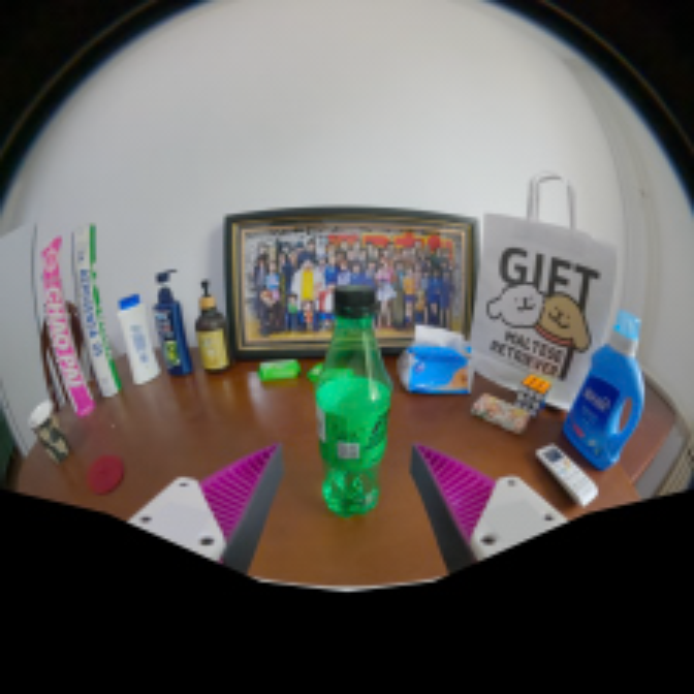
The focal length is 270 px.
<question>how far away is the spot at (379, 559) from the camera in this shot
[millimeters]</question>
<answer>Around 210 mm.</answer>
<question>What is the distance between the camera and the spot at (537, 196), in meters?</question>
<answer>0.361 m.</answer>
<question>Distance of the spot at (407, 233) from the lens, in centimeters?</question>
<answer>That's 59.6 cm.</answer>
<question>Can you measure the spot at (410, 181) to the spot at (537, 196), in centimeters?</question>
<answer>About 33.5 cm apart.</answer>
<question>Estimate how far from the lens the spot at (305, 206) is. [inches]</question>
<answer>The depth is 23.5 in.</answer>
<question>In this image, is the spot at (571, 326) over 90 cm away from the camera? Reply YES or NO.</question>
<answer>NO</answer>
